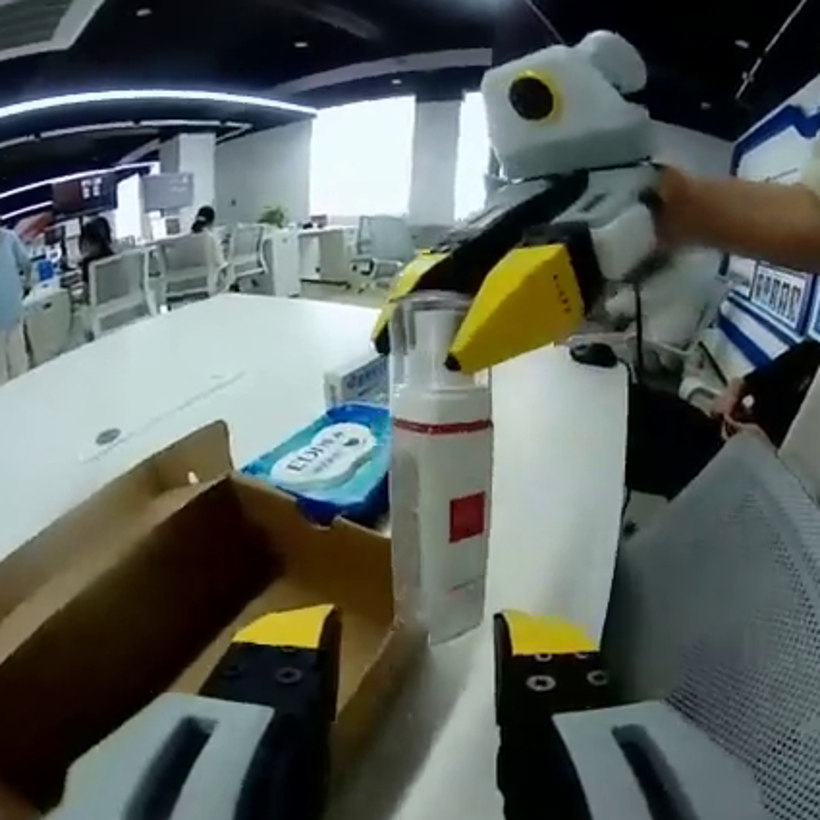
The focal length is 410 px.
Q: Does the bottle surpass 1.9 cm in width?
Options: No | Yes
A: Yes
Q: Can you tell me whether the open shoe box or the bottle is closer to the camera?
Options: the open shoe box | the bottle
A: the bottle
